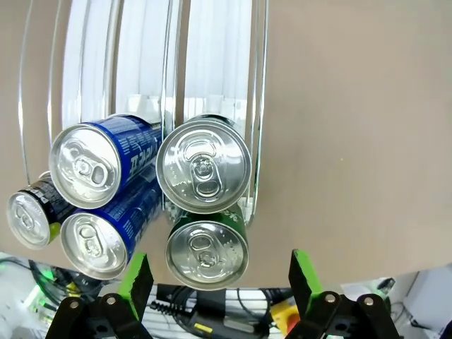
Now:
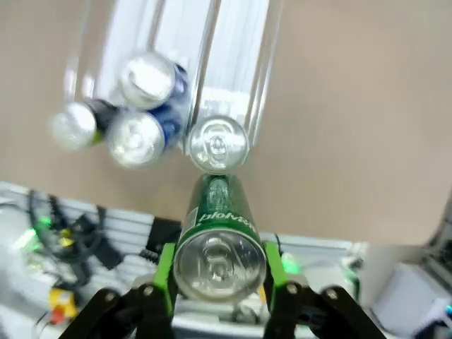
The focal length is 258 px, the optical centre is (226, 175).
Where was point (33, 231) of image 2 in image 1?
[38, 286]
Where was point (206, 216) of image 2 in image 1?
moved
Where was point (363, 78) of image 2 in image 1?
[384, 87]
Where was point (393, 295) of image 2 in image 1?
[422, 289]
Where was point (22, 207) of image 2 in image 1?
[22, 263]
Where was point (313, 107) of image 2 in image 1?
[327, 136]
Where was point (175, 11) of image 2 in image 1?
[134, 38]
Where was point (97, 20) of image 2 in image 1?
[48, 64]
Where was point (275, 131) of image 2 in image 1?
[281, 173]
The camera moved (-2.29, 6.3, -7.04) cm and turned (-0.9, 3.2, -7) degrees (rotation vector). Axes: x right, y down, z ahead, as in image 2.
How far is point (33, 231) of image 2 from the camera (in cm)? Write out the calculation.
In image 1: (38, 286)
Lens distortion: too large to triangulate
Depth ≈ 51.6 cm
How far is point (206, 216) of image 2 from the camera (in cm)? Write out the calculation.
In image 1: it moved, so can't triangulate
Depth ≈ 13.6 cm
